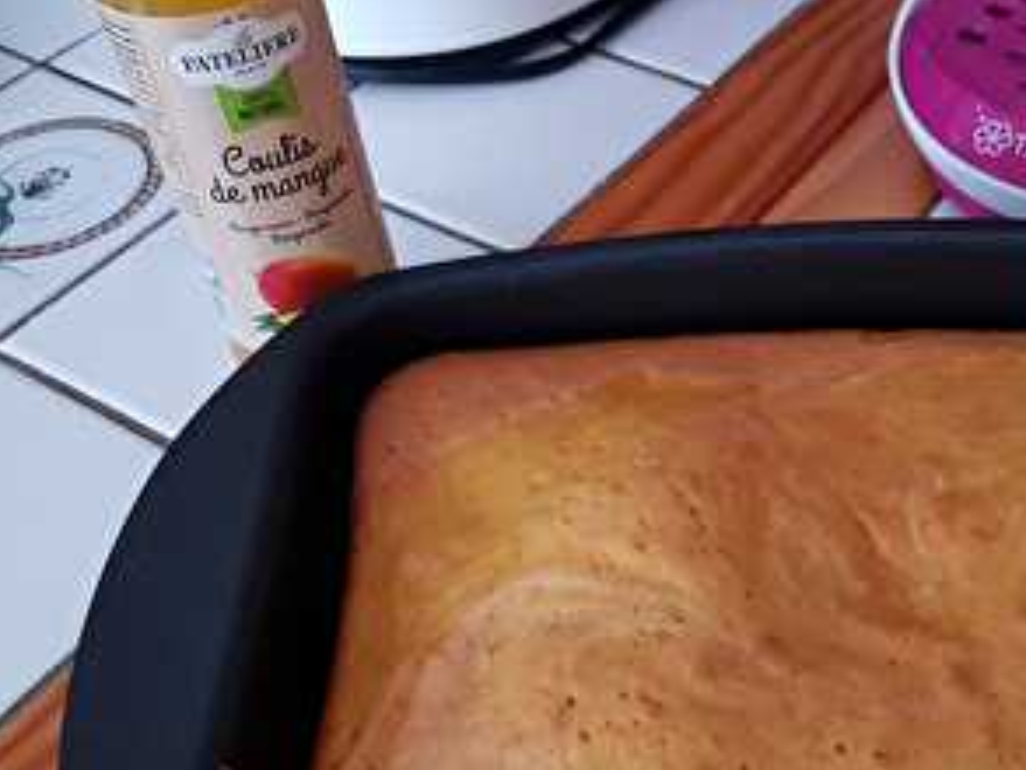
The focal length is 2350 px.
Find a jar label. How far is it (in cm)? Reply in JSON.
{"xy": [257, 152], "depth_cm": 54.0}
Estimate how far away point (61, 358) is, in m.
0.628
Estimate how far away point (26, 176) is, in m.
0.690
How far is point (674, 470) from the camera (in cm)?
52.1
